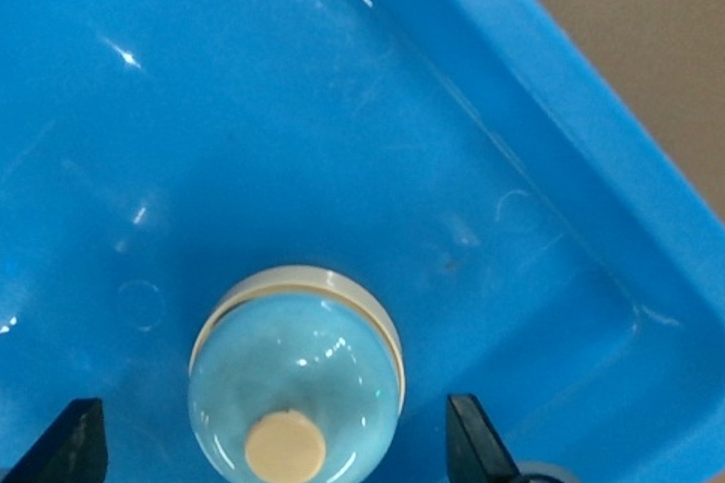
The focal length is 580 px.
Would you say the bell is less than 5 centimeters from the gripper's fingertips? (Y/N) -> Y
